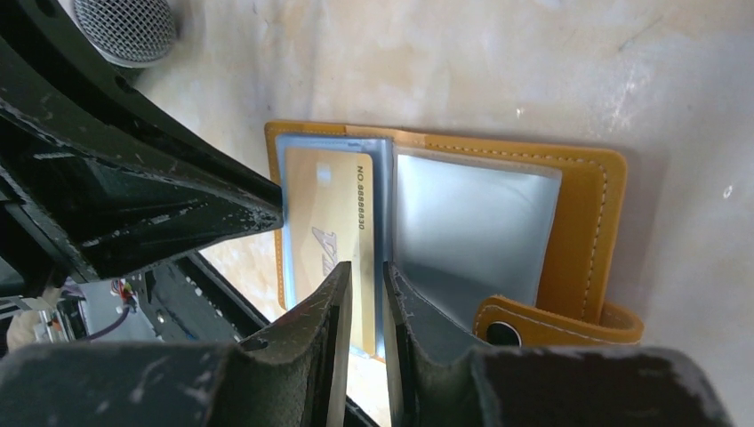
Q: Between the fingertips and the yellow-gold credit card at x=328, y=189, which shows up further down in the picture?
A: The fingertips.
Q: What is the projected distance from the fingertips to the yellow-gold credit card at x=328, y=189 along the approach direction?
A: 32 millimetres.
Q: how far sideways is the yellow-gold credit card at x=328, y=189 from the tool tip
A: 16 millimetres to the left.
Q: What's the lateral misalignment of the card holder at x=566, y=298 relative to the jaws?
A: 59 millimetres to the right.
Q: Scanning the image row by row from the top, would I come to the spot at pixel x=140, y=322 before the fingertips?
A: No.
